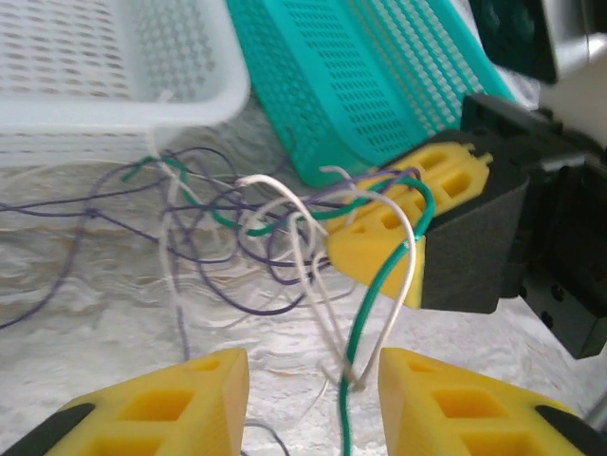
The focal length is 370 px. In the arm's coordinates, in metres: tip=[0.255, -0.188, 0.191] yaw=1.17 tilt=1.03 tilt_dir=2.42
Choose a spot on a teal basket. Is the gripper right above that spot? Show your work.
Teal basket: at (357, 80)
Spot straight below the gripper: (182, 405)
Gap right in the image ≈ 0.143 m
Gap up in the image ≈ 0.357 m
Image right, in the arm's axes = (cos(yaw), sin(yaw)) = (cos(1.17), sin(1.17)) = (0.390, 0.921)
Image up, in the arm's axes = (-sin(yaw), cos(yaw)) = (-0.921, 0.390)
Move = gap right × image right + gap up × image up = 0.143 × (0.390, 0.921) + 0.357 × (-0.921, 0.390) = (-0.273, 0.271) m
Goal = tip + move = (0.255, -0.188) + (-0.273, 0.271) = (-0.018, 0.083) m
Distance to move = √((-0.273)² + 0.271²) = 0.385 m
Lined up (within 0.02 m)? 0.385 ≥ 0.02, so no
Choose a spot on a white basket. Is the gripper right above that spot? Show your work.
White basket: at (89, 66)
Spot straight below the gripper: (182, 405)
Gap right in the image ≈ -0.113 m
Gap up in the image ≈ 0.232 m
Image right, in the arm's axes = (cos(yaw), sin(yaw)) = (cos(1.17), sin(1.17)) = (0.390, 0.921)
Image up, in the arm's axes = (-sin(yaw), cos(yaw)) = (-0.921, 0.390)
Move = gap right × image right + gap up × image up = -0.113 × (0.390, 0.921) + 0.232 × (-0.921, 0.390) = (-0.258, -0.014) m
Goal = tip + move = (0.255, -0.188) + (-0.258, -0.014) = (-0.003, -0.202) m
Distance to move = √((-0.258)² + (-0.014)²) = 0.258 m
Lined up (within 0.02 m)? 0.258 ≥ 0.02, so no
